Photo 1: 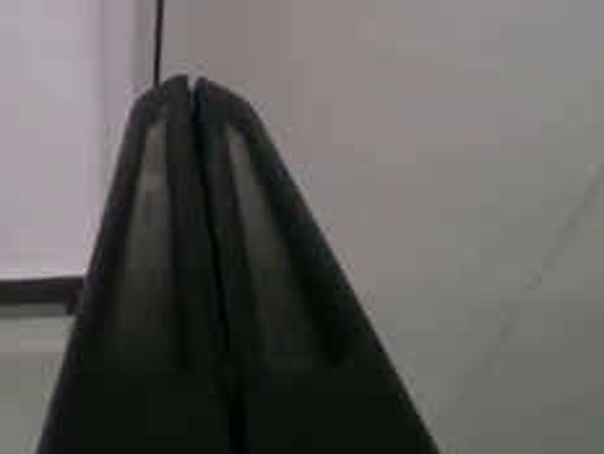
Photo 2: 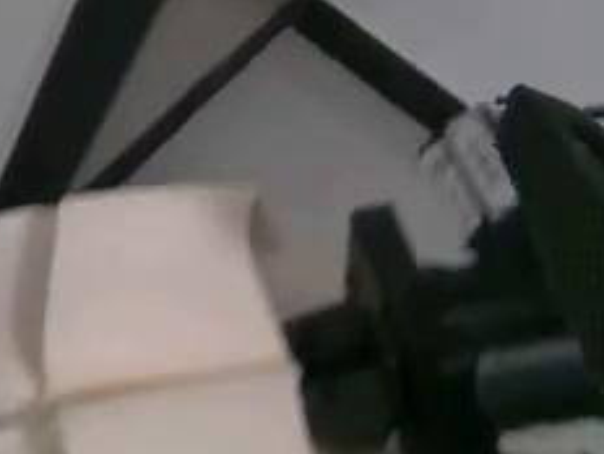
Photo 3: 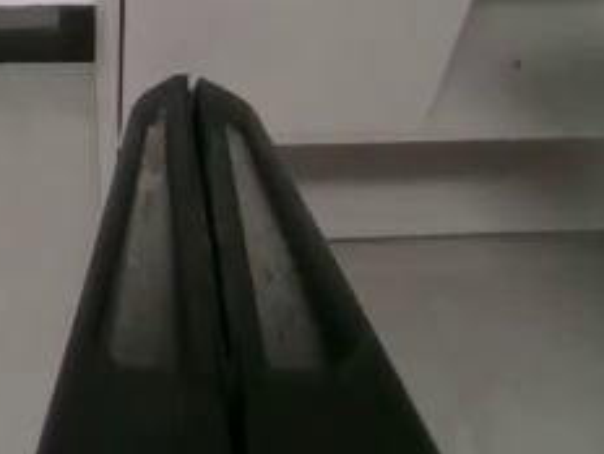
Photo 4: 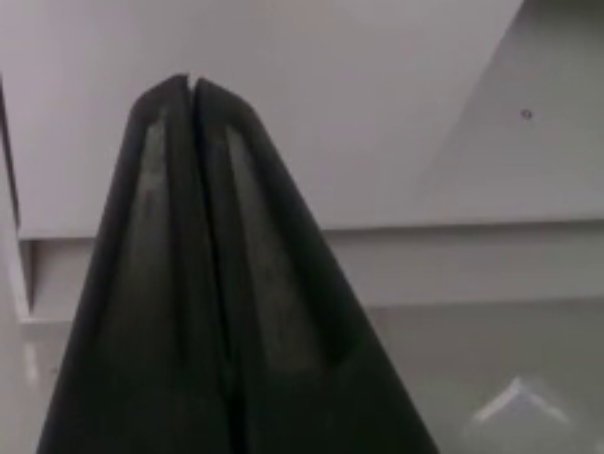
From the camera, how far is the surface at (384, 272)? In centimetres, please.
Looks like 66.2 cm.
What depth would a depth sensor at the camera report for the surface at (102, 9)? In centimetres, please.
The camera is 33.8 cm from the surface at (102, 9).
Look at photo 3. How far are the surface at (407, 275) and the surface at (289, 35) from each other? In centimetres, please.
Approximately 27.7 cm.
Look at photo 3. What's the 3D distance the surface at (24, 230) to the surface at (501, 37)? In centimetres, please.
About 43.2 cm, straight-line.
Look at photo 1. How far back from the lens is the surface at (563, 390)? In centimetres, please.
Close to 67.5 cm.
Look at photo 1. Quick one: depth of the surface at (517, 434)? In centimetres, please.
Roughly 72.7 cm from the viewpoint.
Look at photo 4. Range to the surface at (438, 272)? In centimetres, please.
67.4 cm from the camera.
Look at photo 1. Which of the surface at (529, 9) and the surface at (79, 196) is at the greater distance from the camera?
The surface at (79, 196) is further.
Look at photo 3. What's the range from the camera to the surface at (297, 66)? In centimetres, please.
About 59.2 cm.
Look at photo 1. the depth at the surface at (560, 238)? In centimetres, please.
I'd estimate 51.6 cm.
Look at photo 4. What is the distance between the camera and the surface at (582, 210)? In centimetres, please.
Maybe 55.0 cm.
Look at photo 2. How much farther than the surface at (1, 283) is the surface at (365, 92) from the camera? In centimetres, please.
About 117.4 cm further away.
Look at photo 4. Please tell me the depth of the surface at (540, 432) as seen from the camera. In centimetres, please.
Roughly 64.6 cm from the viewpoint.
